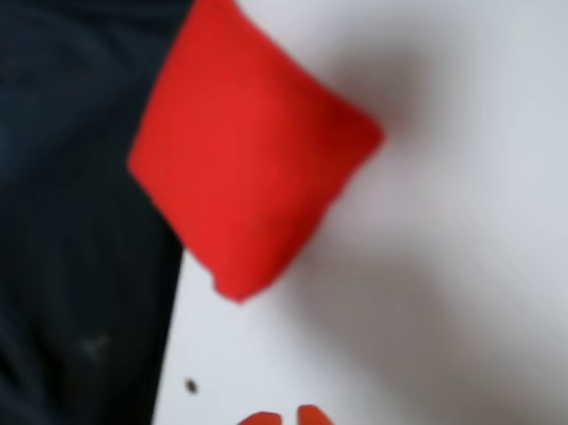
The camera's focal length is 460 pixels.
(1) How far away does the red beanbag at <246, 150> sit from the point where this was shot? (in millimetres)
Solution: 189 millimetres
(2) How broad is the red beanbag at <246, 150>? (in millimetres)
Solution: 95 millimetres
